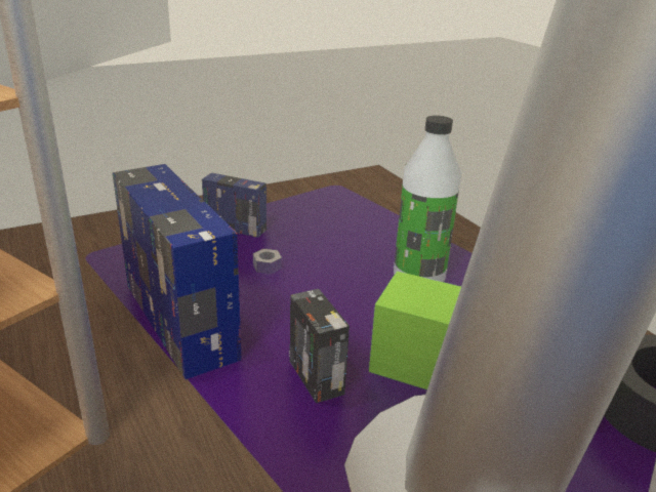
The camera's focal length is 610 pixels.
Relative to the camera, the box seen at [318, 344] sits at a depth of 21 inches.
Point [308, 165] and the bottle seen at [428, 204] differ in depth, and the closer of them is the bottle seen at [428, 204].
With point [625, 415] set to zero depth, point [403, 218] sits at 7 inches.
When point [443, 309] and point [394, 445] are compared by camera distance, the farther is point [443, 309].
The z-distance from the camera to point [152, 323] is 26 inches.
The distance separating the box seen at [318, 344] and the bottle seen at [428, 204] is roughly 10 inches.
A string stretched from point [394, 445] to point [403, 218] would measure 16 inches.
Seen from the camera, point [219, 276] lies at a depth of 22 inches.
